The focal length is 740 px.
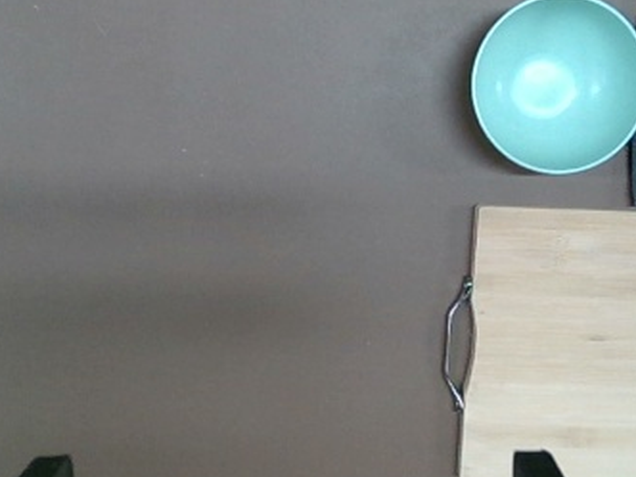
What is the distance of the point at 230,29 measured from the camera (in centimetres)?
58.7

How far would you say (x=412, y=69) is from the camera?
1.930 feet

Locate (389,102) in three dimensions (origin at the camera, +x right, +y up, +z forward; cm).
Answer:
(5.8, 11.0, 59.3)

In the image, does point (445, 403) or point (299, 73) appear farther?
point (445, 403)

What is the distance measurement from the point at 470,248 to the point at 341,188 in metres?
0.117

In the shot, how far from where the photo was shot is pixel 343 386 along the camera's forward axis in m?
0.635

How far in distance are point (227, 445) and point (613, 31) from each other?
1.508 feet

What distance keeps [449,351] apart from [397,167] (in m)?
0.160

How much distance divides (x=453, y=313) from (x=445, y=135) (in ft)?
0.484

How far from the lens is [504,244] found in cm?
60.1

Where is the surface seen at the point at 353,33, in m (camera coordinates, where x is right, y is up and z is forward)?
(0.029, 0.164, 0.585)

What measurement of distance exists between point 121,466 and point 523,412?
346 mm

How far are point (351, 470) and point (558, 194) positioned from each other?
29.2 centimetres

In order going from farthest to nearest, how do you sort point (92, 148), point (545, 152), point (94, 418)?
1. point (94, 418)
2. point (92, 148)
3. point (545, 152)

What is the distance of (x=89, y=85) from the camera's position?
59.8 centimetres

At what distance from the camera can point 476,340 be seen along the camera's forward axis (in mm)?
616

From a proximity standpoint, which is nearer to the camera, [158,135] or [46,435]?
[158,135]

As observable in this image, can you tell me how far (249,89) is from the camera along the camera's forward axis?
594 mm

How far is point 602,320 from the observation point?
609 millimetres

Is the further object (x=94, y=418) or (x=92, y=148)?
(x=94, y=418)

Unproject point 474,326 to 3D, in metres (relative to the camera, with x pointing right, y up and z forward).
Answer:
(0.130, -0.073, 0.616)

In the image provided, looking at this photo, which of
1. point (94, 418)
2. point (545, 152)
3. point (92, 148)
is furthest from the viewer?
point (94, 418)

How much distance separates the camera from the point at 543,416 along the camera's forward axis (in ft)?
2.052
